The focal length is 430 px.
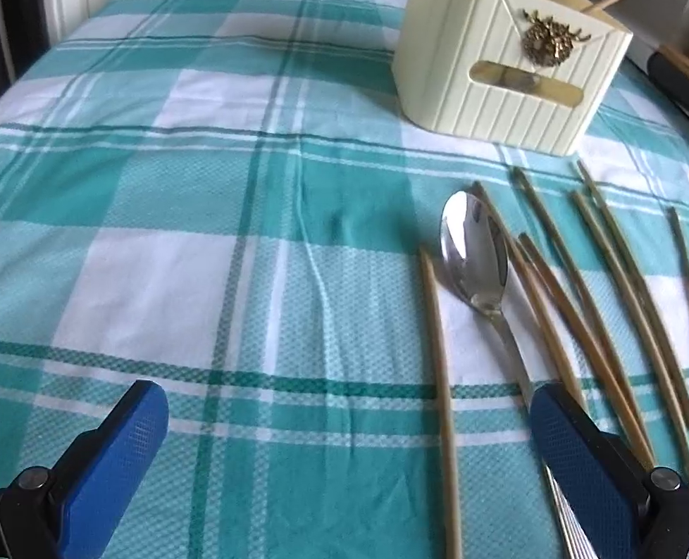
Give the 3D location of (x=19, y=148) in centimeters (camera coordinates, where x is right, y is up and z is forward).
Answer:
(-23.3, 9.0, 23.7)

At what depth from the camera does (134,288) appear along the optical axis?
189mm

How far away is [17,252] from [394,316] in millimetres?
204

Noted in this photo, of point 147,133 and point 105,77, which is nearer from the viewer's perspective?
point 147,133

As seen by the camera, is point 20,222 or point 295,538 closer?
point 295,538

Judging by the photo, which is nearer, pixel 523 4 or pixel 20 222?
pixel 20 222

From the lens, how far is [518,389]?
0.187 m

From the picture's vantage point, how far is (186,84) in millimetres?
304

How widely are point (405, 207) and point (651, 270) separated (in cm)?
19.0

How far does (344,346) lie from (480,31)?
0.712 ft

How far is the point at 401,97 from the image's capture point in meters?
0.320

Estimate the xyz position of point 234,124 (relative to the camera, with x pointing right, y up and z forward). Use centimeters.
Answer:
(-7.6, 10.6, 27.8)

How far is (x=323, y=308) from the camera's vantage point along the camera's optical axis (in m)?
0.198

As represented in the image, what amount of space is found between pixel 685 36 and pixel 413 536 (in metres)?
1.138

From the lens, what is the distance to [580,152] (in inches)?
13.42

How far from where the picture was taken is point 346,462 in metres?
0.157

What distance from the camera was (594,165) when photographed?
330mm

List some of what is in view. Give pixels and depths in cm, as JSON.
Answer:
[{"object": "cream utensil holder", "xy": [506, 70], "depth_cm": 26.6}, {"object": "metal spoon", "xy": [481, 267], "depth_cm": 21.5}]
